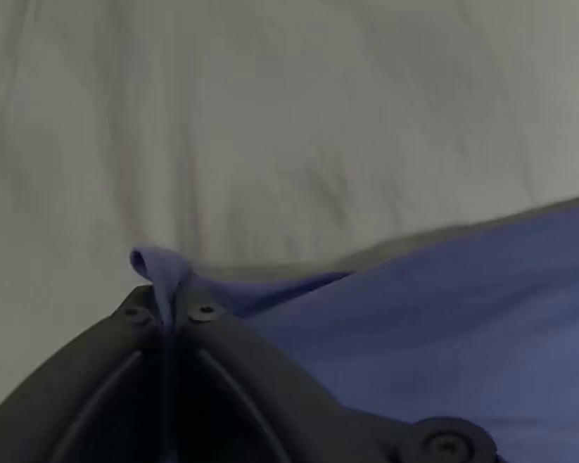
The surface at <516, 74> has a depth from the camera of 8.0 in.
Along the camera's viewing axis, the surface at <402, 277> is 5.7 in out.
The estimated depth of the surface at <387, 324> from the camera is 5.5 in.
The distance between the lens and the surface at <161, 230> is 5.5 in.
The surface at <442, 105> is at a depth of 7.2 in.
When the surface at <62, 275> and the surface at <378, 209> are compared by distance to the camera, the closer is the surface at <62, 275>.
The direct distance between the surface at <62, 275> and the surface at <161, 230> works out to 1.6 in.
